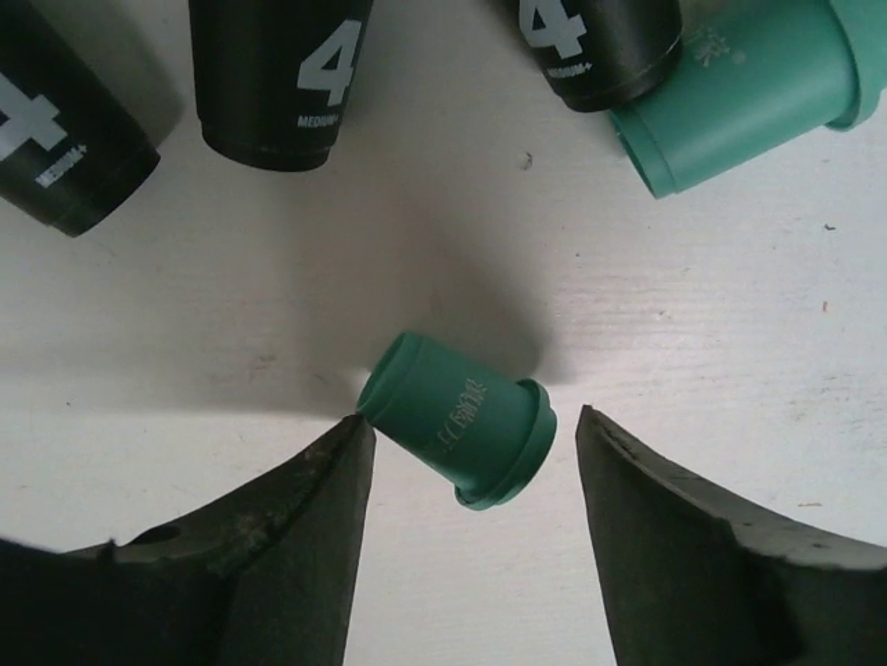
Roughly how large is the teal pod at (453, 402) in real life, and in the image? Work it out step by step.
Real span ≈ 4.5 cm
Opposite edges: (391, 347), (534, 474)
Apparent span = sqrt((534 - 391)^2 + (474 - 347)^2) = 191 px
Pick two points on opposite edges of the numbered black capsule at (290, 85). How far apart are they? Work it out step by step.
Real span ≈ 2.6 cm
Opposite edges: (196, 85), (351, 85)
Apparent span = 351 - 196 = 155 px
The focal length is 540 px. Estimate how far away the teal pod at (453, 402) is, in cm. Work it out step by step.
Depth = focal length * real span / apparent span = 540 * 4.5 / 191 = 12.7 cm
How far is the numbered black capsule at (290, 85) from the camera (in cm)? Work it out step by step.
Depth = focal length * real span / apparent span = 540 * 2.6 / 155 = 9.1 cm
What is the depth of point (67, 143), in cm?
9.0
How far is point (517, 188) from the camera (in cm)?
12.8
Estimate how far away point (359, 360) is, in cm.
14.7
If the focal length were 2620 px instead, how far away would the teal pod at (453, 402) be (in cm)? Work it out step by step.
Depth = focal length * real span / apparent span = 2620 * 4.5 / 191 = 61.7 cm
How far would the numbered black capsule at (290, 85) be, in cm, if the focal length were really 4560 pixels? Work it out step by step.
Depth = focal length * real span / apparent span = 4560 * 2.6 / 155 = 76.5 cm
